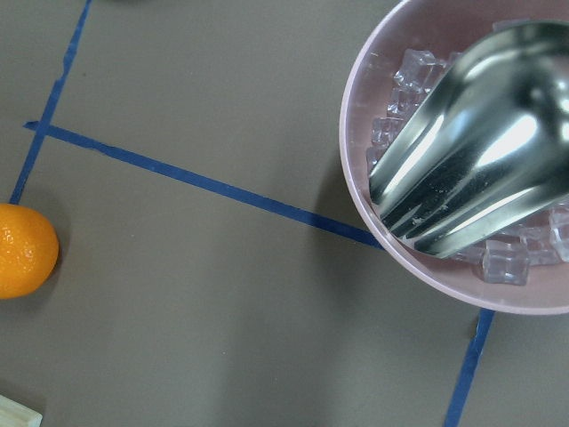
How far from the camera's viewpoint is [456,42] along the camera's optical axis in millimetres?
287

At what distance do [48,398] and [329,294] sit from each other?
25.7 centimetres

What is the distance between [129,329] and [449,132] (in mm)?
289

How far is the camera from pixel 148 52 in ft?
1.190

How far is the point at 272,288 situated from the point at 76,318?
172 millimetres

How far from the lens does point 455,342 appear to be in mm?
310

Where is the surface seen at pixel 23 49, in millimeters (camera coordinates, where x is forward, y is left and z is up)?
(380, 244, 151)

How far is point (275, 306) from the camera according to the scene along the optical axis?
33.1 cm

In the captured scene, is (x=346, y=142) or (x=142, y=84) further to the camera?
(x=142, y=84)

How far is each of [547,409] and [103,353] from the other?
0.349 m

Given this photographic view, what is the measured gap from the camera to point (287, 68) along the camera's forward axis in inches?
13.55

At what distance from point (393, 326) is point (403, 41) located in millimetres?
206

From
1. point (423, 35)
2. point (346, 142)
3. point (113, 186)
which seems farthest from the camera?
point (113, 186)

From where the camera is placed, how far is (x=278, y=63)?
0.346 meters

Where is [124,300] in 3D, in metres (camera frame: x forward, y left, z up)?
(0.348, 0.136, -0.075)

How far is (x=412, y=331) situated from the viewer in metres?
0.315

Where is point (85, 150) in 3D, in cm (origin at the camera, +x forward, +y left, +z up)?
(36.3, 17.7, 5.4)

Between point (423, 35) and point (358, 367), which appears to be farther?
point (358, 367)

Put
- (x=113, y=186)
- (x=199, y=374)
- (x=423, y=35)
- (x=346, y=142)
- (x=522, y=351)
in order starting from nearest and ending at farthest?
1. (x=346, y=142)
2. (x=423, y=35)
3. (x=522, y=351)
4. (x=199, y=374)
5. (x=113, y=186)

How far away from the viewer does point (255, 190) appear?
0.340 m

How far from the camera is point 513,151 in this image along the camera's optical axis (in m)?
0.239

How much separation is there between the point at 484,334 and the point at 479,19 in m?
0.224
